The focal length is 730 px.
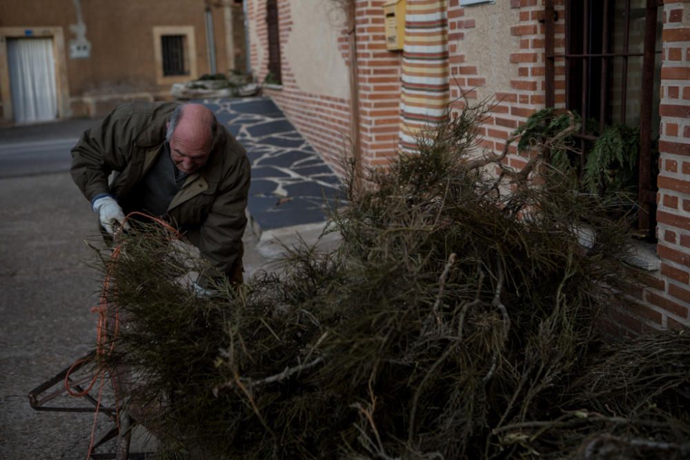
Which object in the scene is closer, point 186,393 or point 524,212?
point 186,393

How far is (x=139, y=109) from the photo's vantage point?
156 inches

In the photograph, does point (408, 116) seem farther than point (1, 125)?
No

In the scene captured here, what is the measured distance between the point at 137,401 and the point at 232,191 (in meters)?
1.59

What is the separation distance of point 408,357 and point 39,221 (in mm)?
7852

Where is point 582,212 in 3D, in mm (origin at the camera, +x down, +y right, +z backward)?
(-66, 913, -2811)

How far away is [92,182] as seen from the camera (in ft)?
12.6

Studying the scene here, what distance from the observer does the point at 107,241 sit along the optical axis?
3.17 meters

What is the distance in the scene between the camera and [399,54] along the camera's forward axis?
7402 mm

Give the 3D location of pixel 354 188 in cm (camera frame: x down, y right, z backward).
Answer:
(-17, 4, -297)

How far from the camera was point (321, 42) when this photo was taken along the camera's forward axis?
905 cm

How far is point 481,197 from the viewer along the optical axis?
104 inches

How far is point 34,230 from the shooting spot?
843 centimetres

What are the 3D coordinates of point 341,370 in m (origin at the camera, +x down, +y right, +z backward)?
(0.40, -0.01, -2.08)

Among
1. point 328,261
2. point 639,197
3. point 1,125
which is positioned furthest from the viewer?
point 1,125

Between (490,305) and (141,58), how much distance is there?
23403mm

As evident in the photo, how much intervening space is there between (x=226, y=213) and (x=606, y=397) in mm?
2145

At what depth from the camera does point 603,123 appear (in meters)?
3.75

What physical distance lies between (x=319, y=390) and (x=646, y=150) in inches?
79.5

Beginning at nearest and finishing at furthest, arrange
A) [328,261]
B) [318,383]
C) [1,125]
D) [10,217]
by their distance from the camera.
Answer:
[318,383] < [328,261] < [10,217] < [1,125]

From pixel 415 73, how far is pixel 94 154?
113 inches

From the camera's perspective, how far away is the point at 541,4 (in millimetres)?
4012

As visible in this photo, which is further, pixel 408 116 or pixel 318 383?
pixel 408 116
